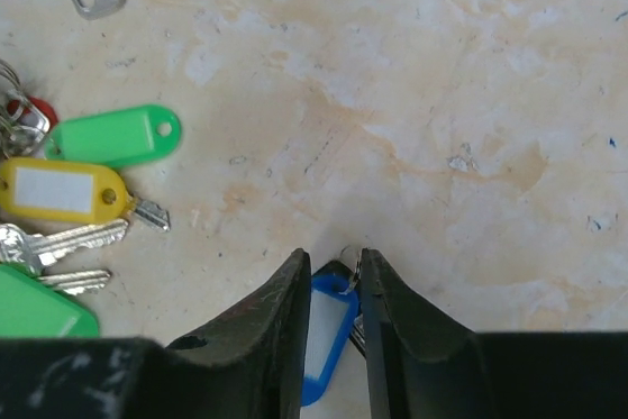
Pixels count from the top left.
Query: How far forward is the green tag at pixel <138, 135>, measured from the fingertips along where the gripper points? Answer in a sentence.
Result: The remaining forward travel before the fingers are even with the green tag at pixel <138, 135> is 1.8 inches.
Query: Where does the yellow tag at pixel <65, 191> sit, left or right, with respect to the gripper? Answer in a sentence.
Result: The lateral correction needed for the yellow tag at pixel <65, 191> is to the left.
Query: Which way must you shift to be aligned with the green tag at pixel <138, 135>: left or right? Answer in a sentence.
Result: The side of the gripper that the green tag at pixel <138, 135> is on is the left.
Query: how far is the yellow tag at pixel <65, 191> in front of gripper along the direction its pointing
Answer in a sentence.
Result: Along where the gripper points, the separation between its tips and the yellow tag at pixel <65, 191> is 0.9 inches.
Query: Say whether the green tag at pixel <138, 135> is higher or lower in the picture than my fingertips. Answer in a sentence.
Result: The green tag at pixel <138, 135> is higher in the picture.
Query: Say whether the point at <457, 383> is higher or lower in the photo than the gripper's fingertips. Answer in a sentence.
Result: The point at <457, 383> is lower in the photo.
